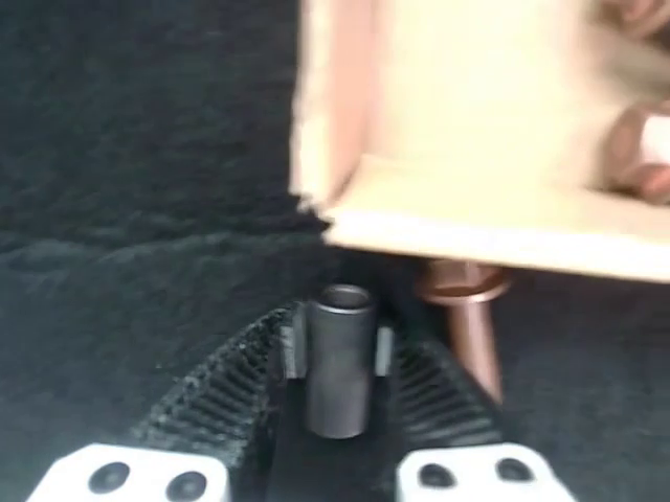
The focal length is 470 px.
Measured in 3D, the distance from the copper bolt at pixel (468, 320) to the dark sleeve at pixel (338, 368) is 3.4 centimetres.
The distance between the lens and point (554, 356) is 12.5 centimetres.
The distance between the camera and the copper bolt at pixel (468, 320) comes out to 11.7 centimetres.
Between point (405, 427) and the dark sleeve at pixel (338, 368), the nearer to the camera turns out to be point (405, 427).
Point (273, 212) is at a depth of 12.8 centimetres.
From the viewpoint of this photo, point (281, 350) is 11.6 centimetres away.
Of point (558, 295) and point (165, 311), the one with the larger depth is point (165, 311).
